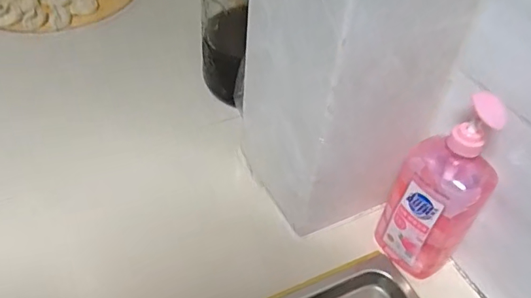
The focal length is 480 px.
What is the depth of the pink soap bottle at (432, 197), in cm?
56.6
